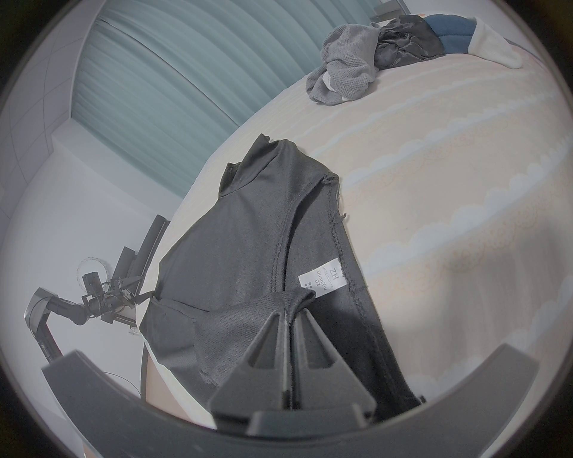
Looking through the camera, point column 306, row 193 is about 14.2 cm away.
For point column 196, row 109 versus point column 330, row 320, closer to the camera is point column 330, row 320.
The segment joining point column 306, row 193 and point column 143, row 247 has a length of 240.8 cm.
The segment joining point column 247, row 255 and point column 330, row 320 has a length of 10.3 cm.
